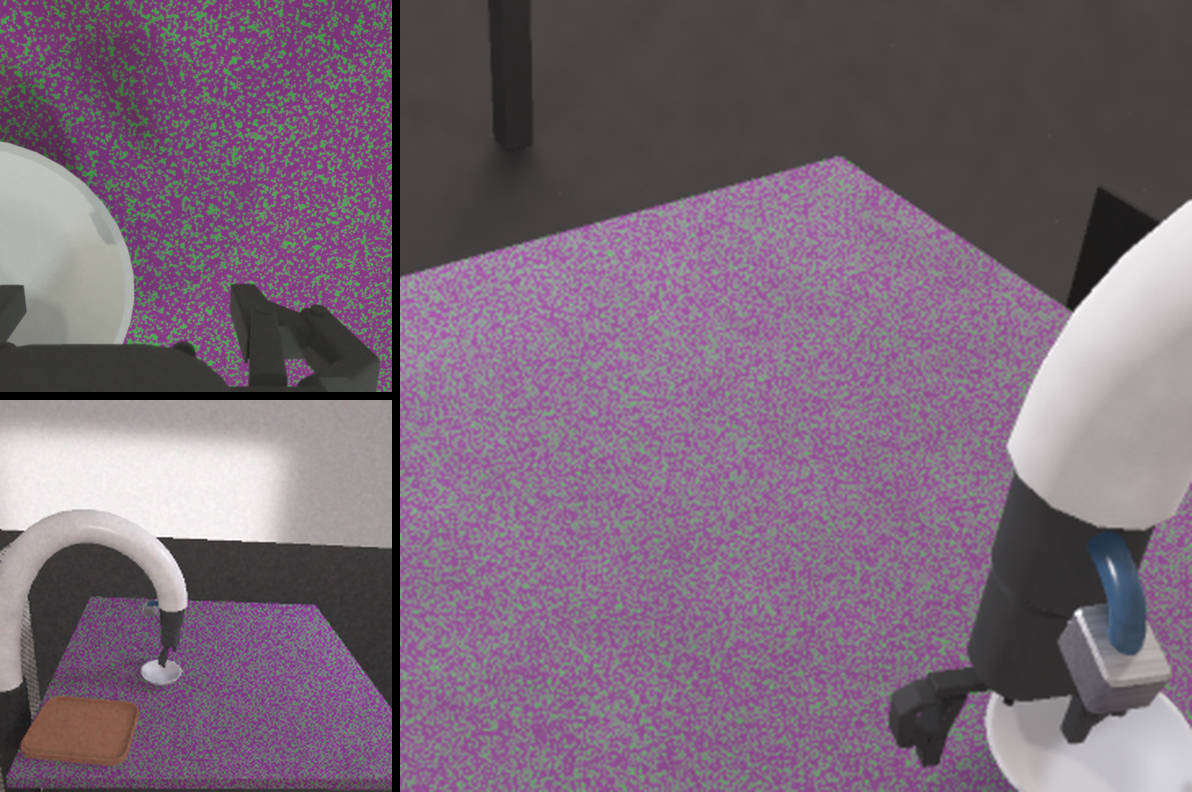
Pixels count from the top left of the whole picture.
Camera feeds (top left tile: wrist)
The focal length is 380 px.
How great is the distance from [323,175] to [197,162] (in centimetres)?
5.3

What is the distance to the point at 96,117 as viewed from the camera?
14.5 centimetres

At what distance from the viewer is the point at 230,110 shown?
0.15m

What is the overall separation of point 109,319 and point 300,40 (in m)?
0.13

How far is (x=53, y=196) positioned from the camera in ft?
0.46

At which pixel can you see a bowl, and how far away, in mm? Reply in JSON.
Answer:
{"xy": [16, 239], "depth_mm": 146}

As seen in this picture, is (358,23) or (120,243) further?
(358,23)

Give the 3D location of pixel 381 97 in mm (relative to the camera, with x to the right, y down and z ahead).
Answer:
(74, -40, 158)

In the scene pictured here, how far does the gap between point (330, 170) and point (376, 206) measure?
0.088ft

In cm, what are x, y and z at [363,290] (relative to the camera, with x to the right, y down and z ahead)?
(7.5, 4.2, 17.4)

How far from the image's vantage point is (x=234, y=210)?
0.522 ft

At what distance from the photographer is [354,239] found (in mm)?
168

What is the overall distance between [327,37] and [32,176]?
12.4 centimetres

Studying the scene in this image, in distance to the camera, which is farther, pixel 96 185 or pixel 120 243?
pixel 96 185

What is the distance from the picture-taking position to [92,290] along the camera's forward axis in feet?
0.49

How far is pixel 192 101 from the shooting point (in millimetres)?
149

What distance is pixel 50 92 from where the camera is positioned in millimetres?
141
